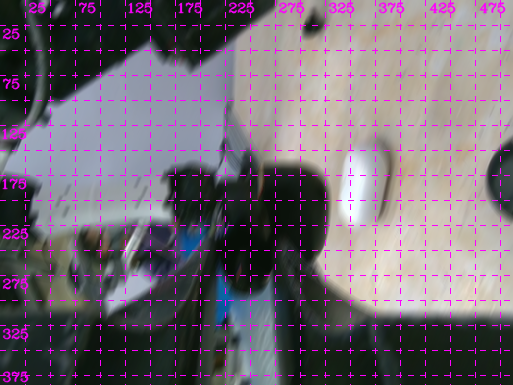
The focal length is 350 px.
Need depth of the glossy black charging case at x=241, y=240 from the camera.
12.3 cm

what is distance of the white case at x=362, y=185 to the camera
25.1 cm

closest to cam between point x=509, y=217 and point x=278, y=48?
Point x=509, y=217

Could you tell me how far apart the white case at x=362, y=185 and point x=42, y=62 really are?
26.2 cm

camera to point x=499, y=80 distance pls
16.6 cm

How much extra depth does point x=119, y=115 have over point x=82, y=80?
47.2 cm

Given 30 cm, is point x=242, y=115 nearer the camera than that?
No

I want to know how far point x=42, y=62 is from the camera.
26.7 cm

